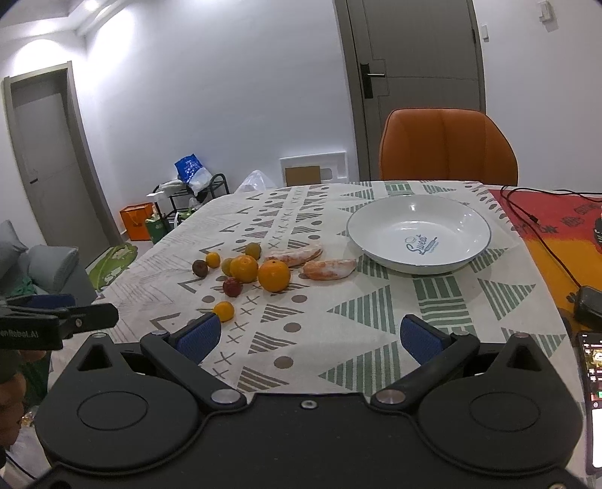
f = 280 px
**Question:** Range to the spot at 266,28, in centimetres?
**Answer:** 141.6 cm

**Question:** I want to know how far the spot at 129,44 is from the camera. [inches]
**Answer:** 60.3 in

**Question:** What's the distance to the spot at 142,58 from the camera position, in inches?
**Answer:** 62.9 in

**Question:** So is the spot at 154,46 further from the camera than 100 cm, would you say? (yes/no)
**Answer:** yes

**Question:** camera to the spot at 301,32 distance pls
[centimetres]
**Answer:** 140.5 cm

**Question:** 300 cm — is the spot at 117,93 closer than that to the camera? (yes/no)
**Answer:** yes

